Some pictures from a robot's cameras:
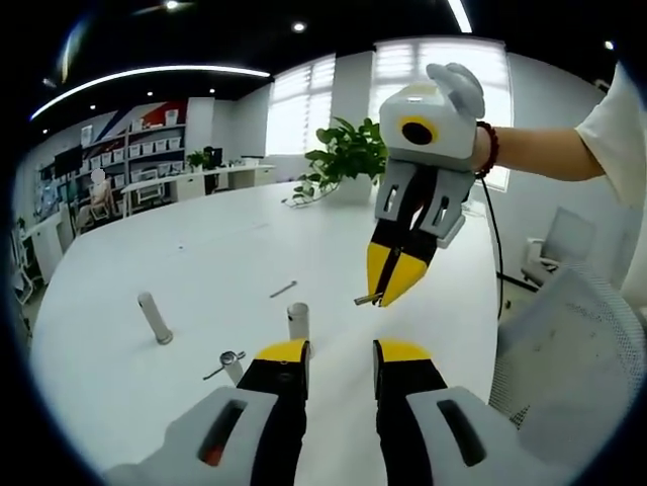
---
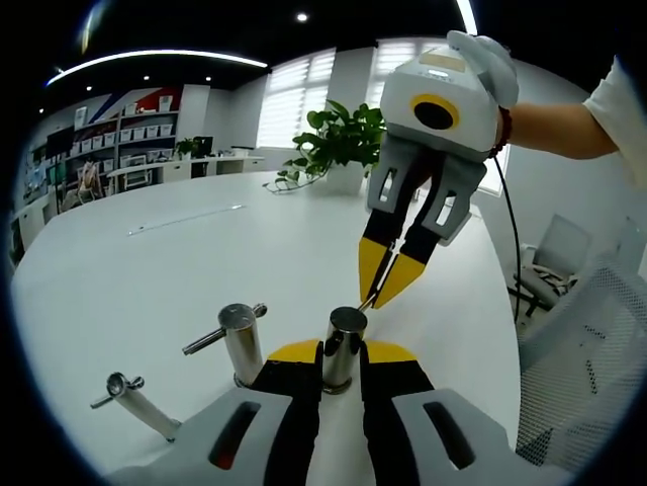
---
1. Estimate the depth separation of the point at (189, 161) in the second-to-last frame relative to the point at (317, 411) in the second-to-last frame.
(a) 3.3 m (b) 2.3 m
b
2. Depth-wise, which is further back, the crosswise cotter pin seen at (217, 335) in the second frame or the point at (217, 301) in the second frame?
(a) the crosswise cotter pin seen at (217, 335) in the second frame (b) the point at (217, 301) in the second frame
b
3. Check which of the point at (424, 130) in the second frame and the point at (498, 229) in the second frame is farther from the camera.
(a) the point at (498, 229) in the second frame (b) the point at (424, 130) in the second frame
a
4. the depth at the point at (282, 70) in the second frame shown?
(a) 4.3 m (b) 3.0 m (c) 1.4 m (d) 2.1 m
b
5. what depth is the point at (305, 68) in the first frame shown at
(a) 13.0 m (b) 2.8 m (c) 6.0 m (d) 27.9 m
b
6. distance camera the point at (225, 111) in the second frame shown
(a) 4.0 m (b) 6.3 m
a
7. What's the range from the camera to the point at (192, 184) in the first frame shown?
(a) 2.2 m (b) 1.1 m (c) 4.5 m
a
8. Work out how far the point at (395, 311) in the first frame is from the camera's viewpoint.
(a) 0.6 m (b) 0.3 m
b
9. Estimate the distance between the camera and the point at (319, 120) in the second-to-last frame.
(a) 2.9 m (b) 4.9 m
a
